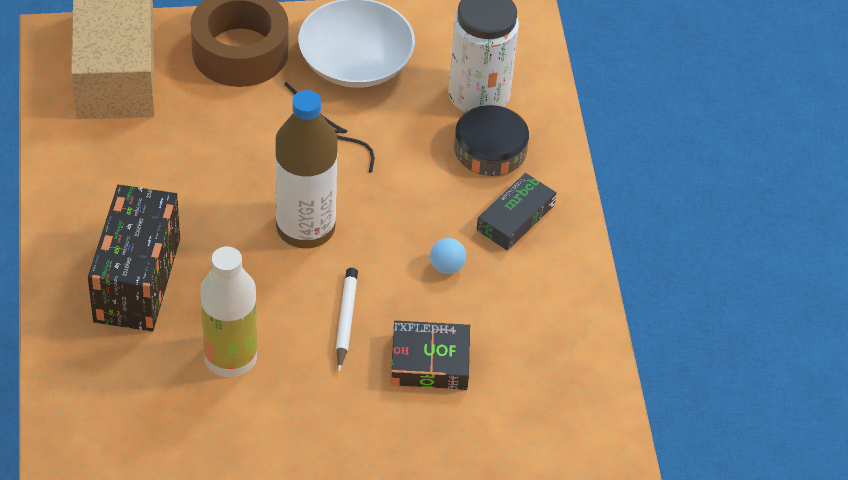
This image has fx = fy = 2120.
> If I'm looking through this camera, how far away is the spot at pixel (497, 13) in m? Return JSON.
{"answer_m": 2.40}
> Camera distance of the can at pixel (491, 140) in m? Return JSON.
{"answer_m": 2.43}
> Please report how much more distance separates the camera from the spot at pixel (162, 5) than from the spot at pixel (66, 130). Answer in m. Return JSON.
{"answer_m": 1.43}
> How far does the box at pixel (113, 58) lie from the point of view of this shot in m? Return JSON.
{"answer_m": 2.42}
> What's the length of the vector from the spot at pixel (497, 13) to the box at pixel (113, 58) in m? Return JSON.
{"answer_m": 0.44}
